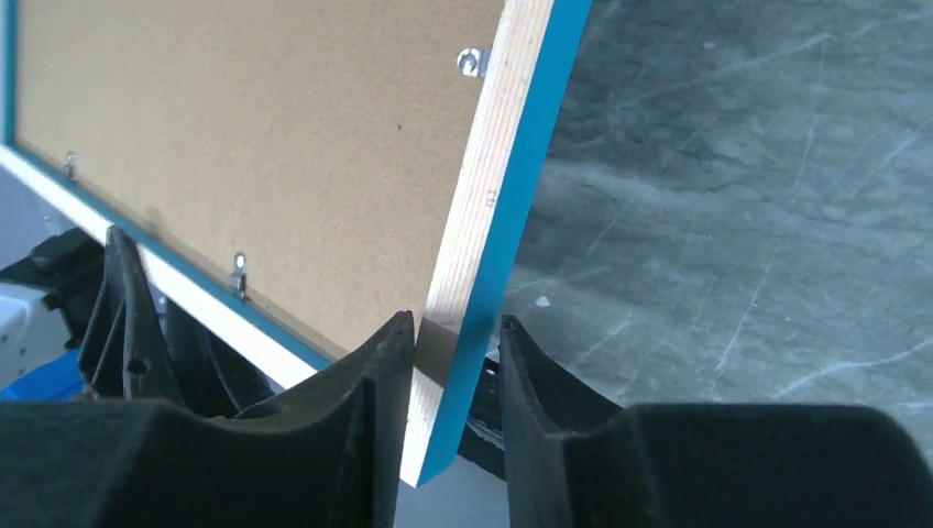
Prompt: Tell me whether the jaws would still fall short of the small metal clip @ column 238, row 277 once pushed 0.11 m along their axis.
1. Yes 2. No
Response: 2

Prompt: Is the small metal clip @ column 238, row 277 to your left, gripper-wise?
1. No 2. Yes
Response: 2

